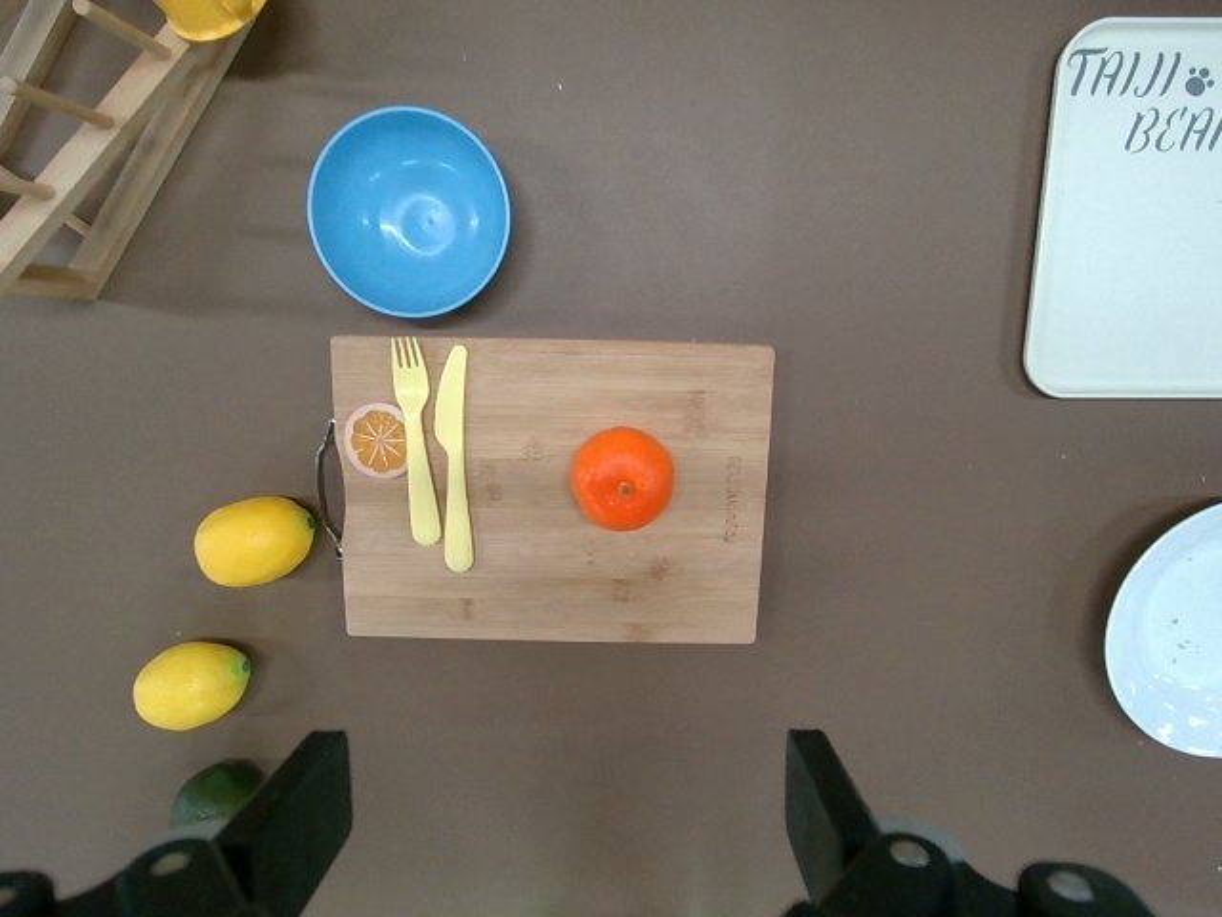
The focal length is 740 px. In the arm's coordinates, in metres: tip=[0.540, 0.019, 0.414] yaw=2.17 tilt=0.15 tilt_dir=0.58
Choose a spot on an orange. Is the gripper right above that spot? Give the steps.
Orange: at (621, 478)
Where the gripper would land: (603, 427)
Offset right in the picture ≈ 0.012 m
Offset up in the picture ≈ -0.028 m
Picture right, in the arm's axes = (cos(yaw), sin(yaw)) = (cos(2.17), sin(2.17)) = (-0.564, 0.826)
Picture up, in the arm's axes = (-sin(yaw), cos(yaw)) = (-0.826, -0.564)
Move = offset right * picture right + offset up * picture up = 0.012 * (-0.564, 0.826) + (-0.028) * (-0.826, -0.564) = (0.016, 0.026) m
Target = tip + move = (0.540, 0.019) + (0.016, 0.026) = (0.556, 0.045) m
Length of the move = sqrt(0.016^2 + 0.026^2) = 0.031 m
Lined up (within 0.02 m)? 0.031 >= 0.02, so no
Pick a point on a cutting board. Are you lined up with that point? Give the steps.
Cutting board: at (554, 577)
Where the gripper would land: (603, 427)
Offset right in the picture ≈ -0.042 m
Offset up in the picture ≈ -0.122 m
Picture right, in the arm's axes = (cos(yaw), sin(yaw)) = (cos(2.17), sin(2.17)) = (-0.564, 0.826)
Picture up, in the arm's axes = (-sin(yaw), cos(yaw)) = (-0.826, -0.564)
Move = offset right * picture right + offset up * picture up = -0.042 * (-0.564, 0.826) + (-0.122) * (-0.826, -0.564) = (0.124, 0.034) m
Target = tip + move = (0.540, 0.019) + (0.124, 0.034) = (0.664, 0.053) m
Length of the move = sqrt(0.124^2 + 0.034^2) = 0.129 m
Lined up (within 0.02 m)? 0.129 >= 0.02, so no
